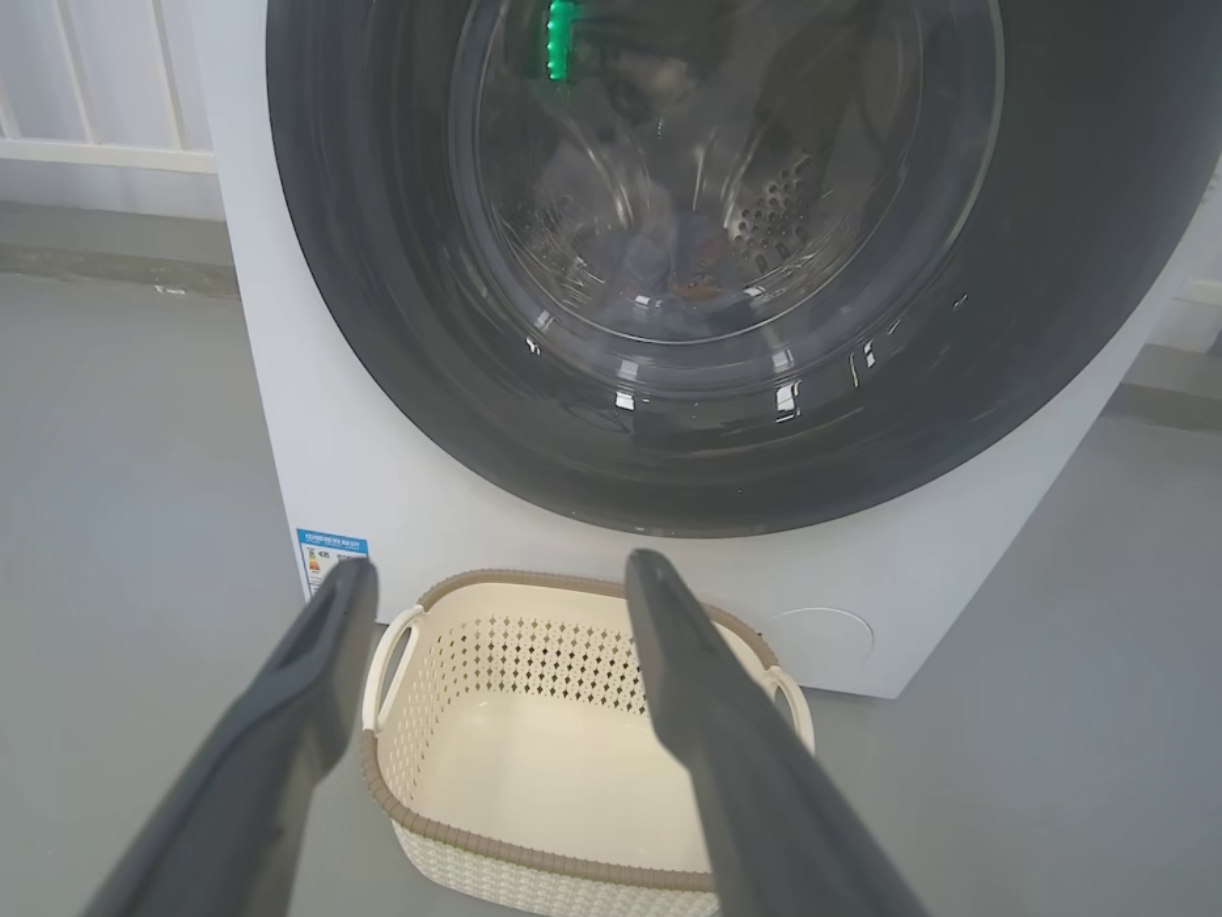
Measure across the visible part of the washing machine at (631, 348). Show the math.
True size ≈ 57.4 cm
Edges: (253, 348), (1137, 348)
Size in pixels = 1137 − 253 = 884 px
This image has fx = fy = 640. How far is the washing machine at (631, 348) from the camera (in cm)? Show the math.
Depth = focal length × true size ÷ size in pixels = 640 × 57.4 ÷ 884 = 41.6 cm
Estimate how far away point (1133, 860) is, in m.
0.488
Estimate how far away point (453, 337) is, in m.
0.410
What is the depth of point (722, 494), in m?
0.425
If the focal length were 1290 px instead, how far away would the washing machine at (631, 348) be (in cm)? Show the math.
Depth = focal length × true size ÷ size in pixels = 1290 × 57.4 ÷ 884 = 83.8 cm
